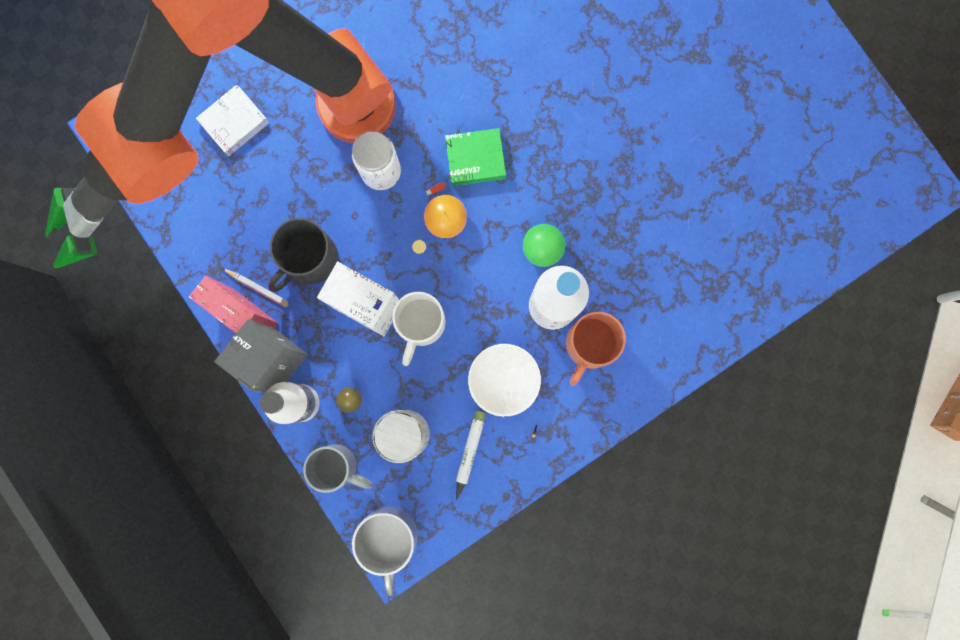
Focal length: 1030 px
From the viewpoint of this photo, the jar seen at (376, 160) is 1.52 m away.
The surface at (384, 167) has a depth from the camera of 1.53 m.
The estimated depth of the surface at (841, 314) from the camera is 2.26 m.
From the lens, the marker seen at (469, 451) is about 1.60 m away.
